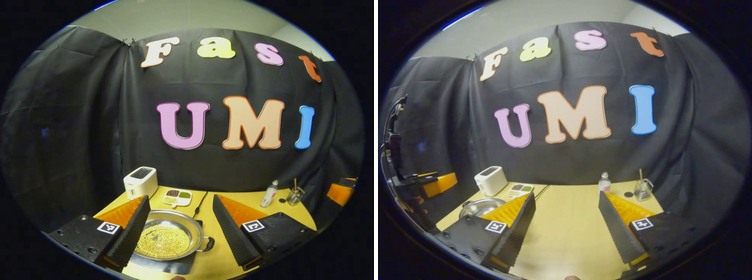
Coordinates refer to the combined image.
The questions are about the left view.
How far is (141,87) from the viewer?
743mm

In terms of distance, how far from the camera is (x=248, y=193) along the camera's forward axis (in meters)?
0.701

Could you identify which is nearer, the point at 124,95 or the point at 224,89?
the point at 224,89

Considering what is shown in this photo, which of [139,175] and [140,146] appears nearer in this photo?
[139,175]

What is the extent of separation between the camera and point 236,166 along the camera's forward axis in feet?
2.300

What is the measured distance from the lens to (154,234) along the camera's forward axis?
1.096 ft

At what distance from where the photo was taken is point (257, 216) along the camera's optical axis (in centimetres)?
8.2

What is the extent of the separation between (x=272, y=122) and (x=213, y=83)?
42.9 centimetres

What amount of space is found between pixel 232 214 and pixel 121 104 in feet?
3.124

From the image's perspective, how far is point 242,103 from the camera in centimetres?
61.7

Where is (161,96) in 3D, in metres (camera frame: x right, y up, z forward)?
(-0.157, 0.311, 0.727)

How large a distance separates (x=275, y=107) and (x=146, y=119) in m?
0.814

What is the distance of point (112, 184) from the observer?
74.2 cm

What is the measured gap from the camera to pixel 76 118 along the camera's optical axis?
0.468 m

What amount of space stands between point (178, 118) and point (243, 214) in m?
0.685

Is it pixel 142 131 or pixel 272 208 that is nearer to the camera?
pixel 272 208

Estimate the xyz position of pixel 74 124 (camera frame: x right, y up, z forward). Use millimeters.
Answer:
(-599, 99, 459)

